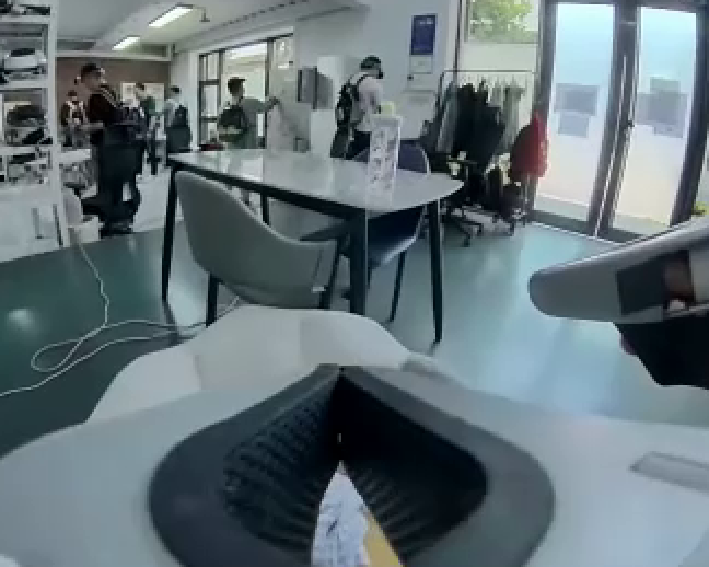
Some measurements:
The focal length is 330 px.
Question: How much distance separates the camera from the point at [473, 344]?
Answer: 146 centimetres.

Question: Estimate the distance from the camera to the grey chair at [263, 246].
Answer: 69 centimetres.

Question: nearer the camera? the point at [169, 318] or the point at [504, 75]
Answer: The point at [169, 318].

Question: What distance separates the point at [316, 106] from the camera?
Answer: 340 centimetres.

